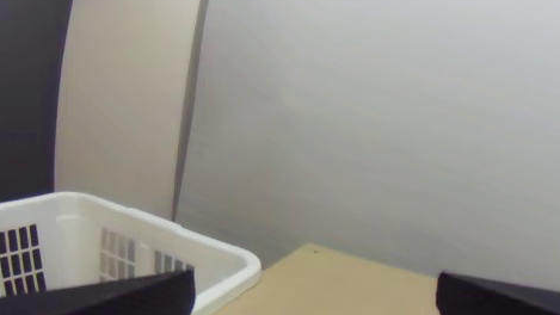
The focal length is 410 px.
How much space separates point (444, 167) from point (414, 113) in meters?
0.101

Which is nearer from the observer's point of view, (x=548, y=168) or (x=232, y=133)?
(x=548, y=168)

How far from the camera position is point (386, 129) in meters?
0.675

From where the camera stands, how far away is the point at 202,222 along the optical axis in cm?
87.8

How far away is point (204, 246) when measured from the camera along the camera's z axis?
20.31 inches

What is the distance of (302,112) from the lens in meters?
0.746

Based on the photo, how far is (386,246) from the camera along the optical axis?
0.688 m

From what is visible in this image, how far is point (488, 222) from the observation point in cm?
60.3

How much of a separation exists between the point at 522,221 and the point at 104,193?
3.220ft

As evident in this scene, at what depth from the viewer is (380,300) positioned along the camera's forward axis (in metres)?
0.386

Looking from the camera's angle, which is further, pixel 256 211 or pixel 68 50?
pixel 68 50

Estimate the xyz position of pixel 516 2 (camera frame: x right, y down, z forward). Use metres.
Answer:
(0.372, -0.255, 0.549)

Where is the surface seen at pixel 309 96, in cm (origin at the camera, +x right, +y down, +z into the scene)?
(5.3, -11.1, 73.6)

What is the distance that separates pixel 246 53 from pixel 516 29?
497 millimetres

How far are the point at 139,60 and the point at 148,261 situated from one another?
0.555 metres

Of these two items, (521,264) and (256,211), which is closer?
(521,264)

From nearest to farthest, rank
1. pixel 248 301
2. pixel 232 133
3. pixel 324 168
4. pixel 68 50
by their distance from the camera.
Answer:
pixel 248 301 → pixel 324 168 → pixel 232 133 → pixel 68 50

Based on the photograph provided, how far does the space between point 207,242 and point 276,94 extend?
349 millimetres

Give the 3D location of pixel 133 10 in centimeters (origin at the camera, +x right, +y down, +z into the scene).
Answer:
(-37.1, -37.0, 94.2)

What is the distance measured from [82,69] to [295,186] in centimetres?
72.5

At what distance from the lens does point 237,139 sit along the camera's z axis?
818 millimetres

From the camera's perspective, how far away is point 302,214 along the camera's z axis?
0.761 metres

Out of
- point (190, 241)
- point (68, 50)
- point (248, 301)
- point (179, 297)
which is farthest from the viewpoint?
point (68, 50)
